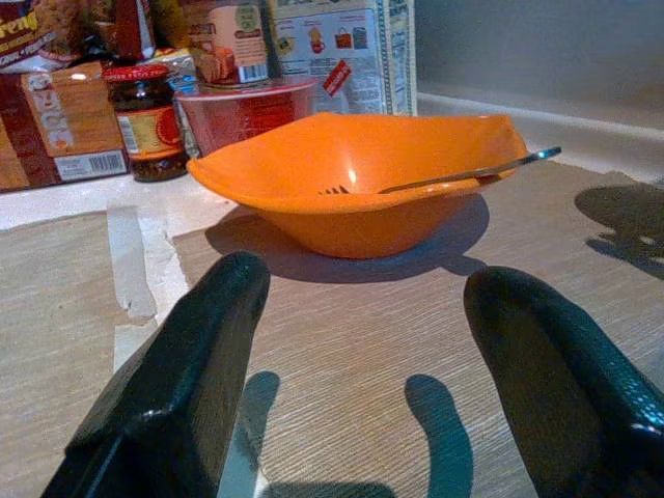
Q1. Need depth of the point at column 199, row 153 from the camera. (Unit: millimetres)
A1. 388 mm

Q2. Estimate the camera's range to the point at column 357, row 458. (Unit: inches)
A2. 5.4 in

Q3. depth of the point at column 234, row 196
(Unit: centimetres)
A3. 20.3 cm

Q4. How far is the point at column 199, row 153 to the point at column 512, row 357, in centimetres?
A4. 36.2 cm

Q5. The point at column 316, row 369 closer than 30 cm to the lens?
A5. yes

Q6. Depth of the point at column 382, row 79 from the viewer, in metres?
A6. 0.434 m

